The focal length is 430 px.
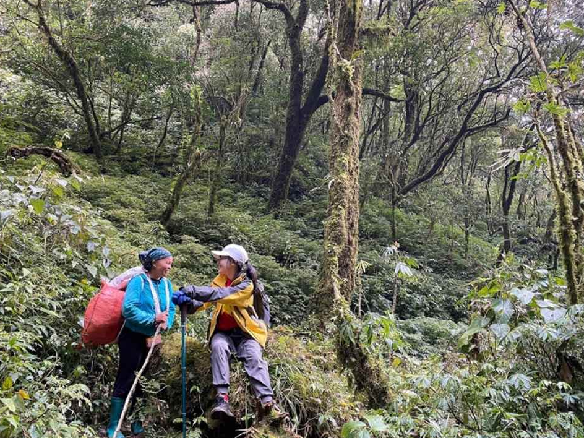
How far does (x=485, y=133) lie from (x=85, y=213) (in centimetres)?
2123

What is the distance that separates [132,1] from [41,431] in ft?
45.8

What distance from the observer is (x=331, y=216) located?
313 inches

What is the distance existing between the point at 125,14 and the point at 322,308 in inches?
465

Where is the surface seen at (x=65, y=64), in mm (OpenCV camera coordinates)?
(-6864, -4703, 13000)

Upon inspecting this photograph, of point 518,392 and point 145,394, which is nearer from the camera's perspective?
point 518,392

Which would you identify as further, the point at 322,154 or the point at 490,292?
the point at 322,154

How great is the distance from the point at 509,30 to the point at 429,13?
5.10m

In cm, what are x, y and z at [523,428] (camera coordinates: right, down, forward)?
(180, 163, 334)

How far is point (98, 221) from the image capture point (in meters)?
7.28

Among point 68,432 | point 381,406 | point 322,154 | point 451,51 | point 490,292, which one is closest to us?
point 68,432

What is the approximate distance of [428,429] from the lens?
344 centimetres

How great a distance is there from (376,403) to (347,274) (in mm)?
3770

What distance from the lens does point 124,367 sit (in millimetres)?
4324

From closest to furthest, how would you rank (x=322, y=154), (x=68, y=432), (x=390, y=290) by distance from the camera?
(x=68, y=432), (x=390, y=290), (x=322, y=154)

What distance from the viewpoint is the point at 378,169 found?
17.7 metres

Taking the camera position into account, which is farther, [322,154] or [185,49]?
[322,154]

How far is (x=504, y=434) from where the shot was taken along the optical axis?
3.05 metres

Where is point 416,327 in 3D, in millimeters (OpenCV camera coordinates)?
(3083, 2686, 10594)

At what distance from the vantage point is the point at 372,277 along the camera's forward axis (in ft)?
42.3

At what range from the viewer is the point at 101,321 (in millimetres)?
4199

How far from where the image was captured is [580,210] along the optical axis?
4301 mm

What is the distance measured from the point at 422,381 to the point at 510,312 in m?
0.94
